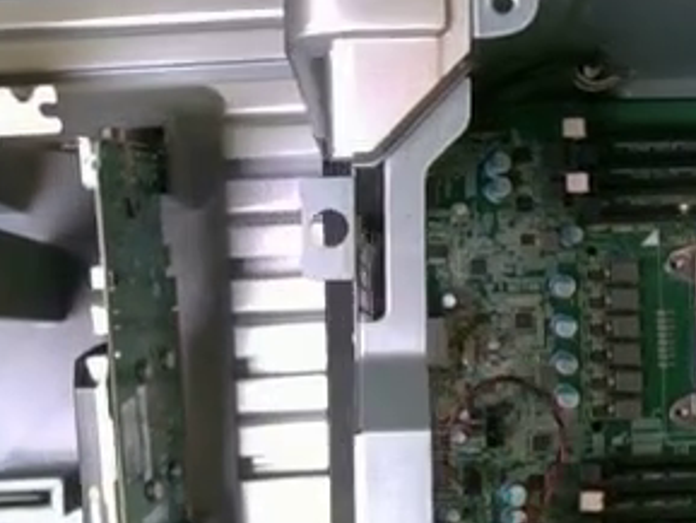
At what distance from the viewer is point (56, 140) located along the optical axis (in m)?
0.276

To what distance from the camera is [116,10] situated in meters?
0.394

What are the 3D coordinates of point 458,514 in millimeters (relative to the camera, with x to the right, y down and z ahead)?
(42, 95, 349)

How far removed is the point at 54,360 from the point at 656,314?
23.3 cm

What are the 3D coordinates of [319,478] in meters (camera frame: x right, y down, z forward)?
(-0.011, 0.086, 0.374)

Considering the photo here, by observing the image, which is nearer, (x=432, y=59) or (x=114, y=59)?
(x=432, y=59)

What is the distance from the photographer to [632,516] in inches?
13.67

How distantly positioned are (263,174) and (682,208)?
0.541ft

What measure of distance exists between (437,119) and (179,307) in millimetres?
181

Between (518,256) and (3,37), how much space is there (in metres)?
0.227

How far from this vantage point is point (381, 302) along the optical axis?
0.225 m

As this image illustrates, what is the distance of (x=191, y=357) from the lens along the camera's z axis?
376 mm

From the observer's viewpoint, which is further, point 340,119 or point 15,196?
point 15,196

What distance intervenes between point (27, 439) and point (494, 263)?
0.635 ft

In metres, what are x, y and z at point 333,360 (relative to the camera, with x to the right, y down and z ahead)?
(-0.005, 0.039, 0.373)

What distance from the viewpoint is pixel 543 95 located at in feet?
1.161

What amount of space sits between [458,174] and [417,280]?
0.476 feet

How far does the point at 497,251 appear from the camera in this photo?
0.360 meters

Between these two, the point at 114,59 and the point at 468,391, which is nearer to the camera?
the point at 468,391

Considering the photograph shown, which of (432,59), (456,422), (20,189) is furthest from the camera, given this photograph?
(20,189)

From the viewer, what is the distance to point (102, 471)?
0.296m

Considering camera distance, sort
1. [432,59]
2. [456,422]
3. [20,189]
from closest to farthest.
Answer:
1. [432,59]
2. [456,422]
3. [20,189]

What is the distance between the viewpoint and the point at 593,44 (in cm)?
30.6
